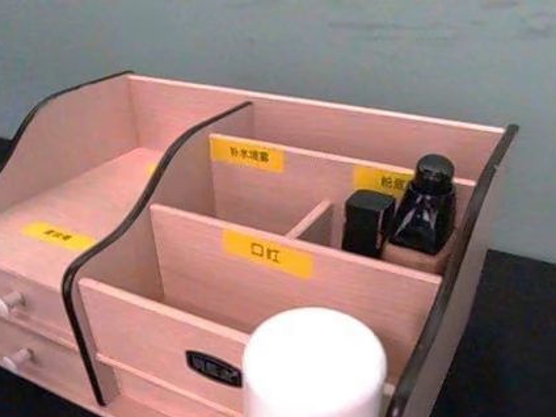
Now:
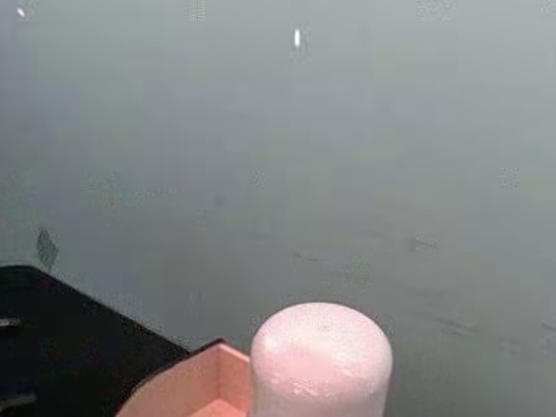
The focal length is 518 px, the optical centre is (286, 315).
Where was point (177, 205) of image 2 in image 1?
out of view
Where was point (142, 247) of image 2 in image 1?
[25, 44]
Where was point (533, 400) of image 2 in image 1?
[460, 89]
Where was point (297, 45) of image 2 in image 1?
out of view
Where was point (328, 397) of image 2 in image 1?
moved
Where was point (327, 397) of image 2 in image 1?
moved
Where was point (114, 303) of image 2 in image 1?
[10, 131]
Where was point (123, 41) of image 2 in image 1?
out of view
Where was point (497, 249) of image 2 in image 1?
out of view
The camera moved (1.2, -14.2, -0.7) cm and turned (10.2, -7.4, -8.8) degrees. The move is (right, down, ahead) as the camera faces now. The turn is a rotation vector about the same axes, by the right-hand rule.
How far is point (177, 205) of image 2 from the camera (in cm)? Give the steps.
Same point in image 1: out of view, so can't triangulate
Depth ≈ 58.3 cm
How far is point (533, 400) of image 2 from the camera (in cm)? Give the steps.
Same point in image 1: (460, 89)
Lens distortion: small
With the camera's turn undone = (460, 89) rotated by (-10.2, 7.4, 8.8) degrees = (552, 216)
Parallax in y = 216 − 400 = -184 px
Pixels from centre = 216 − 315 = -99 px
Depth = (focal length × move down − pixels from centre × move ahead) / parallax = (518 × (-14.2) − (-99) × (-0.7)) / (-184) = (-7355.6 − 69.3) / (-184) = -7424.9 / (-184) = 40.4 cm
